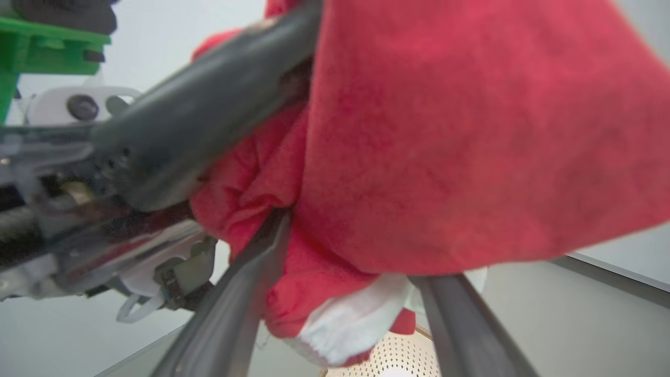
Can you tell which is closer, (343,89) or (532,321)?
(343,89)

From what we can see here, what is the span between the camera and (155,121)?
64 millimetres

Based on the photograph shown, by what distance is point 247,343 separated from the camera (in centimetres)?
6.8

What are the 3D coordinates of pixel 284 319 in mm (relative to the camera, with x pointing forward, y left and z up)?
(88, 17, -45)

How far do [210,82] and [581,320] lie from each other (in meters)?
0.86

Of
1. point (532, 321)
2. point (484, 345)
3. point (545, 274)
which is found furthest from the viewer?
point (545, 274)

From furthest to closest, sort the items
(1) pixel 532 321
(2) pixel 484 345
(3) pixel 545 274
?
(3) pixel 545 274, (1) pixel 532 321, (2) pixel 484 345

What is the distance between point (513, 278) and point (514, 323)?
15.5 centimetres

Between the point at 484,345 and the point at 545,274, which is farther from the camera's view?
the point at 545,274

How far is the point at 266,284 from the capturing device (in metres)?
0.08

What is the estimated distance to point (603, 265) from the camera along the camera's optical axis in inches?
24.07

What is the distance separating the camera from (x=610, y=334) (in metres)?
0.53

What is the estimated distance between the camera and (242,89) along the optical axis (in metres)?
0.06

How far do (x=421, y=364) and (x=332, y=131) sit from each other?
559mm

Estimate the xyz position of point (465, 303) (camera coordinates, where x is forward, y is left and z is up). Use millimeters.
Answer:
(66, -34, -30)

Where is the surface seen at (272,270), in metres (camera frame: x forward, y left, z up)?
(0.082, 0.020, -0.027)

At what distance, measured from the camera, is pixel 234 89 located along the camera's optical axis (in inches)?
2.40

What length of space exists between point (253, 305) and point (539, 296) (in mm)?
840

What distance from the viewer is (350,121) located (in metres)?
0.06

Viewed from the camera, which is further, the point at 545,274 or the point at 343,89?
the point at 545,274

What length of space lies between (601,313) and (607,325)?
0.112 feet

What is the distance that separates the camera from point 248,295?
0.227 ft

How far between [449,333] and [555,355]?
71.3 cm
